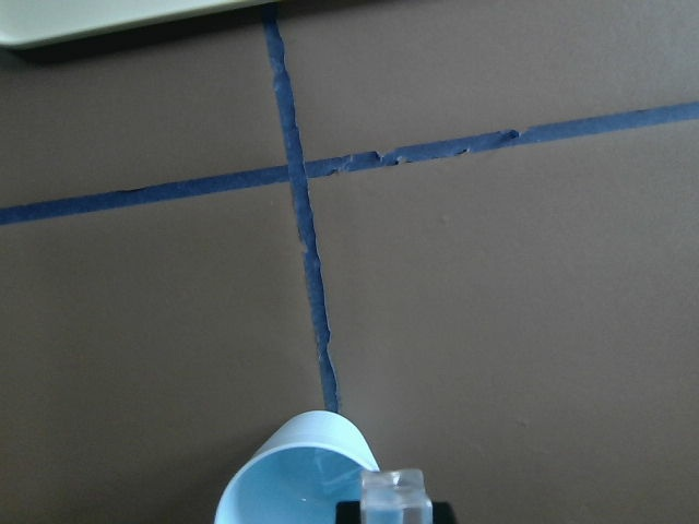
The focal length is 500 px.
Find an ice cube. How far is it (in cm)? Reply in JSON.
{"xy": [392, 490], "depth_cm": 14.6}
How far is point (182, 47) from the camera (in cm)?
29.4
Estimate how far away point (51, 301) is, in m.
0.292
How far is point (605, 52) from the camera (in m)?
0.296
